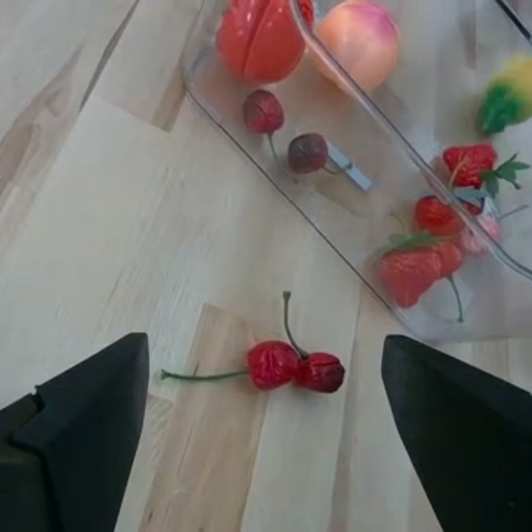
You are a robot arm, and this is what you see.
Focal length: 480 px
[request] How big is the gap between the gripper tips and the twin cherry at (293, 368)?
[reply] The fingertips are 4.5 inches from the twin cherry at (293, 368).
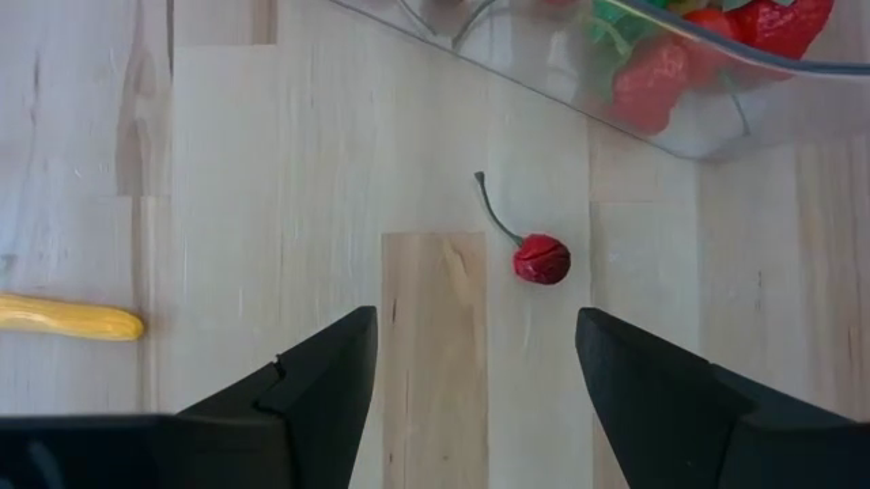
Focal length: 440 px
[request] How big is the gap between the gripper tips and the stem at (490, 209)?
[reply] The fingertips are 3.2 inches from the stem at (490, 209).
